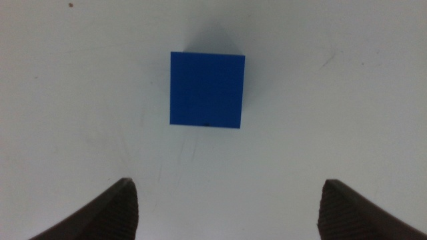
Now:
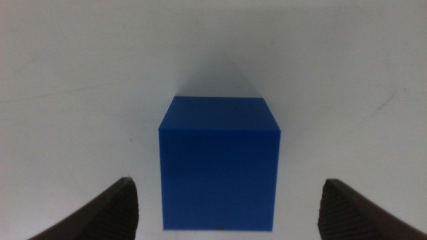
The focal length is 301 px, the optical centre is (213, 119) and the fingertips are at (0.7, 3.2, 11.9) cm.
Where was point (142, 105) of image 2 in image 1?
[160, 57]
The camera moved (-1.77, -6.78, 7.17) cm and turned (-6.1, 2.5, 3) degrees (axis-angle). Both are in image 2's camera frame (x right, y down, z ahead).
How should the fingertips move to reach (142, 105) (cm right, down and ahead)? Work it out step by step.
In image 1: (160, 57)
Lens distortion: small
Corrected for the turn = (160, 57) rotated by (6.1, -2.5, -3) degrees = (140, 25)
Shift in y = 25 - 105 = -80 px
Pixels from centre = 25 - 119 = -94 px
Depth = (focal length * move down - pixels from centre * move ahead) / shift = (301 * (-6.78) - (-94) * 7.17) / (-80) = (-2040.78 - (-673.98)) / (-80) = -1366.8 / (-80) = 17.1 cm
Right of the camera = (x - centre x) * depth / focal length = (142 - 213) * 17.1 / 301 = -4.0 cm
Down from the camera = (y - centre y) * depth / focal length = (105 - 119) * 17.1 / 301 = -0.8 cm
Offset = (right, down, depth) - fingertips = (-4.0, -0.8, 17.1) - (0.7, 3.2, 11.9) = (-4.7, -4.0, 5.2) cm
Would closing now pinch that exact spot? no
